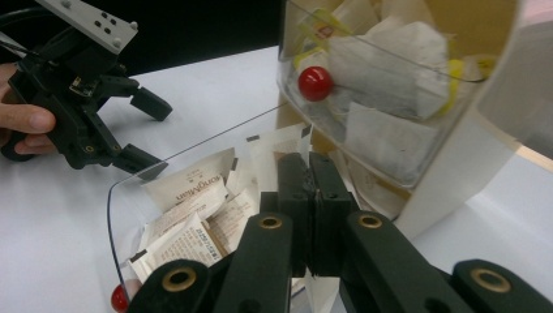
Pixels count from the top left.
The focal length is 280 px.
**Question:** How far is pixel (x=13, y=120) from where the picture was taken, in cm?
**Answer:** around 20.3 cm

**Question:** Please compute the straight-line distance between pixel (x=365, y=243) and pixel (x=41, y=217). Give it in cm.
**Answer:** around 26.6 cm

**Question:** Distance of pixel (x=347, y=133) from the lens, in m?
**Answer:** around 0.147 m

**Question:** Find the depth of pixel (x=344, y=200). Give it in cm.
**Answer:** around 7.9 cm

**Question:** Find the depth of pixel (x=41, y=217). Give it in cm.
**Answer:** around 22.5 cm

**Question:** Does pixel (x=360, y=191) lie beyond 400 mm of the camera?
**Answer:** no

